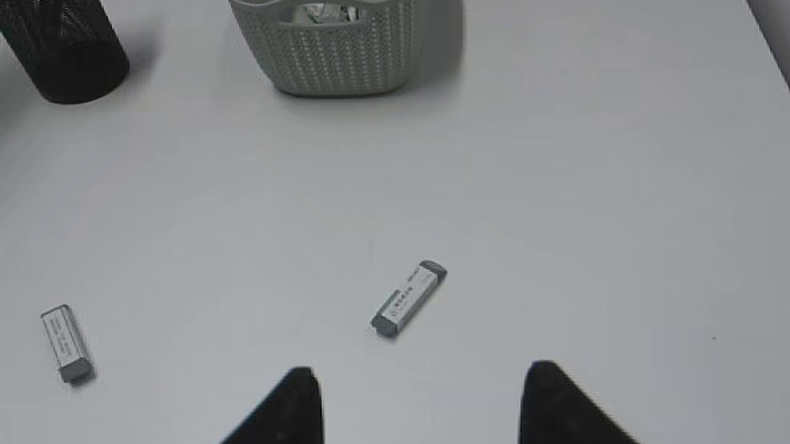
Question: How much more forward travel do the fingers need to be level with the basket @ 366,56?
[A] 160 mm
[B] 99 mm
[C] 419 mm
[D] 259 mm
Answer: C

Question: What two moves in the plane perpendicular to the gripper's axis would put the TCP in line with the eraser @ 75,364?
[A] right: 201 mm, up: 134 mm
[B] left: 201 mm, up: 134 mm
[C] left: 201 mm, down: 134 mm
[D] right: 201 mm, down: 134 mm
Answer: C

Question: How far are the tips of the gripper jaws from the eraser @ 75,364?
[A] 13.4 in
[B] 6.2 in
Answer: A

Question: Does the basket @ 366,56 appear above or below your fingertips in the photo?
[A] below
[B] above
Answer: B

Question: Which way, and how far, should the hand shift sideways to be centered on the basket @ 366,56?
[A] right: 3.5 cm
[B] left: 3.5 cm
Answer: B

